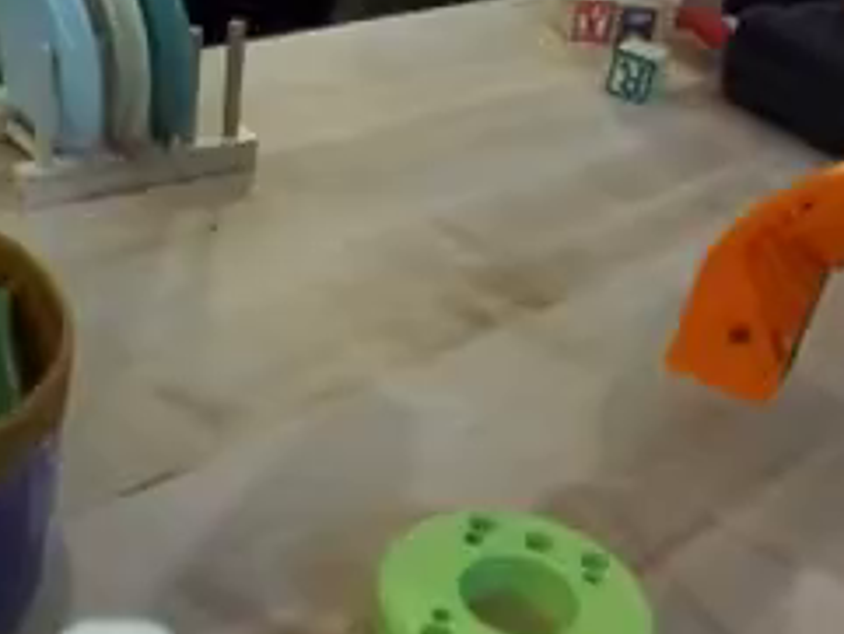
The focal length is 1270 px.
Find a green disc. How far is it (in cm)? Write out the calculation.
Pixel: (513, 607)
Endpoints: (376, 626), (653, 626)
Apparent span = 653 - 376 = 277 px
Actual span ≈ 8.7 cm
Distance from the camera = focal length × actual span / apparent span = 1270 × 8.7 / 277 = 39.9 cm
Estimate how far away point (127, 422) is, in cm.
46.9
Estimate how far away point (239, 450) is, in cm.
46.6
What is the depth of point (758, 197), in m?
0.743
